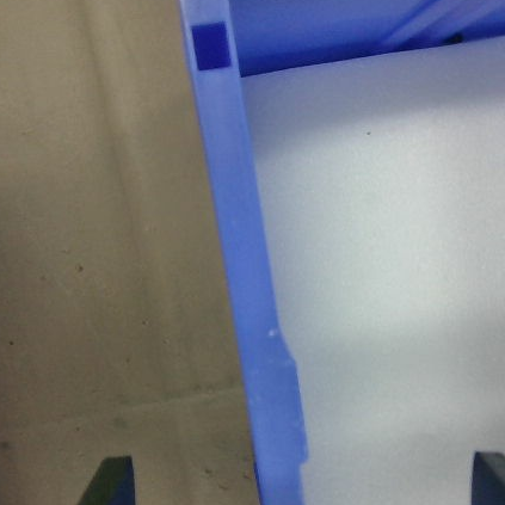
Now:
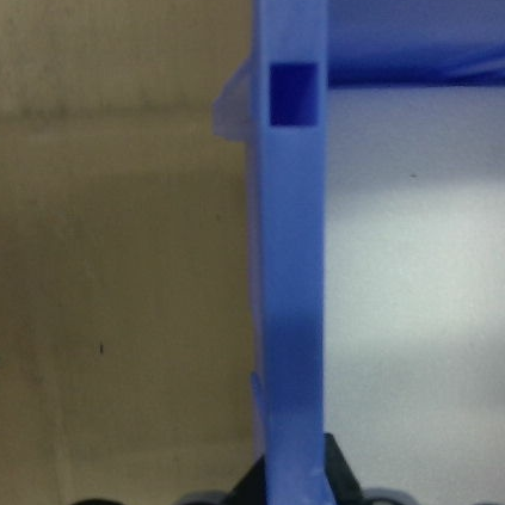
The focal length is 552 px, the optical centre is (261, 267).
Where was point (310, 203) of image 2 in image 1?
moved
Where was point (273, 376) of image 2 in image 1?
moved
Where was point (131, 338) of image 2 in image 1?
out of view
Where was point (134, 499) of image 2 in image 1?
out of view
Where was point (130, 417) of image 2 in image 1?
out of view
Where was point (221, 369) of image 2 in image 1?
out of view
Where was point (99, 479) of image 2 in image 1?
out of view
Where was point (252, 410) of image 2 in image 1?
out of view
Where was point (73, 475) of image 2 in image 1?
out of view
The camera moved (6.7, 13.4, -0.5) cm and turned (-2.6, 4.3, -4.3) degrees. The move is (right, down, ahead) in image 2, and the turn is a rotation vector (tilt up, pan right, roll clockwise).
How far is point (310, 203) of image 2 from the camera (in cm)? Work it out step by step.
Match in image 1: it moved, so can't triangulate
Depth by eye ≈ 10.4 cm
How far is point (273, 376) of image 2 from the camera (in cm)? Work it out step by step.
Match in image 1: it moved, so can't triangulate
Depth by eye ≈ 11.3 cm
